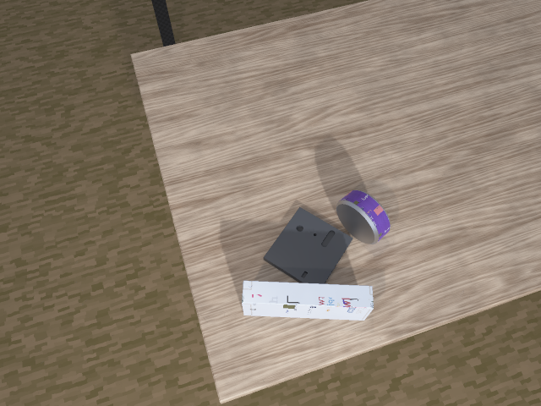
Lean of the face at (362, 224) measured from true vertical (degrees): 0
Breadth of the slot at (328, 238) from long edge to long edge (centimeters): 1
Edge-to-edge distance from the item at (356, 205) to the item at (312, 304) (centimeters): 8
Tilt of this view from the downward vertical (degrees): 28
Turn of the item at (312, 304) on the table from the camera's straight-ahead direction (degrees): 88
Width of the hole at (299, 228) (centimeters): 1
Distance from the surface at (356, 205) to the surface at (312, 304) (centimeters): 16
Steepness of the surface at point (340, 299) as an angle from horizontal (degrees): 0
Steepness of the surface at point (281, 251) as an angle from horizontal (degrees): 0
